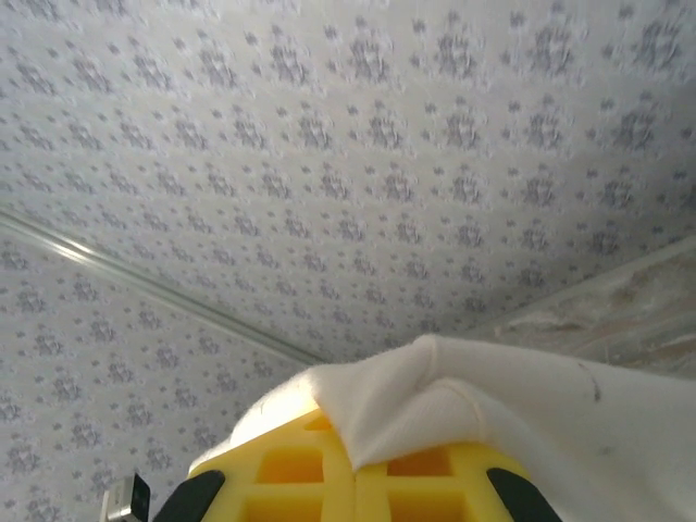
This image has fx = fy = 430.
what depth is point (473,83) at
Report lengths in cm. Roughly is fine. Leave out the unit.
43
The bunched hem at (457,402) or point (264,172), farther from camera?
point (264,172)
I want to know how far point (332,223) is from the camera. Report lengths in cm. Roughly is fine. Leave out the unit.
64
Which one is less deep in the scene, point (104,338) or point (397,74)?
point (397,74)
